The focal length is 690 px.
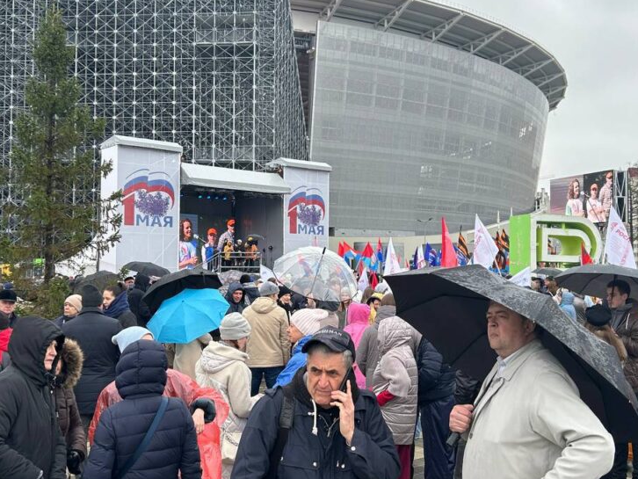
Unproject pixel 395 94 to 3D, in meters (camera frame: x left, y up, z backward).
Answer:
(-6.22, 11.87, -55.96)

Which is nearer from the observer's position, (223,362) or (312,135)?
(223,362)

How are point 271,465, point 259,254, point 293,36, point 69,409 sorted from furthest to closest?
point 293,36, point 259,254, point 69,409, point 271,465

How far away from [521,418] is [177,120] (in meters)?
39.2

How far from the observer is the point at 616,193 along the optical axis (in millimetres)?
50485

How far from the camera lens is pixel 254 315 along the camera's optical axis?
770 centimetres

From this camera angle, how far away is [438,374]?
18.4ft

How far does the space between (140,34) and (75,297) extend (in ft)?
118

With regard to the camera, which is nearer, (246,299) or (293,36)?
(246,299)

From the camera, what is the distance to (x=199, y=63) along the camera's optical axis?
39.9 meters

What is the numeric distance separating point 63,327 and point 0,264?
6.58 metres

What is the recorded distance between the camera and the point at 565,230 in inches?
1163

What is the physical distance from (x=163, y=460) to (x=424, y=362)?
2.78m

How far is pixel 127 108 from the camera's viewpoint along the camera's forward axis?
39.4 meters

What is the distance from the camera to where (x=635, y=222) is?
71.0 metres

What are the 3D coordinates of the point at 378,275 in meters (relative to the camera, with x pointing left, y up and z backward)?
(-1.56, -0.95, -18.02)

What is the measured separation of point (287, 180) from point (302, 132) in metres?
13.4

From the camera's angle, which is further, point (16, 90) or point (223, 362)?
point (16, 90)

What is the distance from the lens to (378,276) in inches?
704

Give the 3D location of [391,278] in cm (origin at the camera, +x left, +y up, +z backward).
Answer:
(-31, -17, -296)

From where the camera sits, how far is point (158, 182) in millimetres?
31049

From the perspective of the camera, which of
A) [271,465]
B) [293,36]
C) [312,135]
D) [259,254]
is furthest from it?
[312,135]

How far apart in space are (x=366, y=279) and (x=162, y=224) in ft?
57.8
